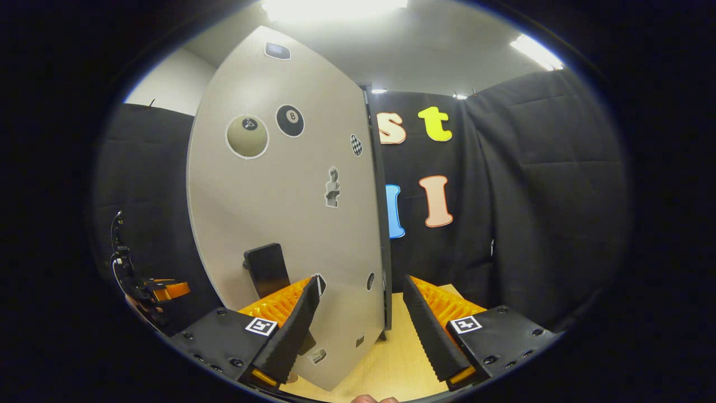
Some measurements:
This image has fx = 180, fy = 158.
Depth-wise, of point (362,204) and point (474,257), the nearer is point (362,204).
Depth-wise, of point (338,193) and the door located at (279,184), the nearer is the door located at (279,184).
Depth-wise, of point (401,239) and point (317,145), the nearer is point (317,145).
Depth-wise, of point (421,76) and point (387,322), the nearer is point (387,322).
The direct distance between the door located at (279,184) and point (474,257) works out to 99.4 cm.
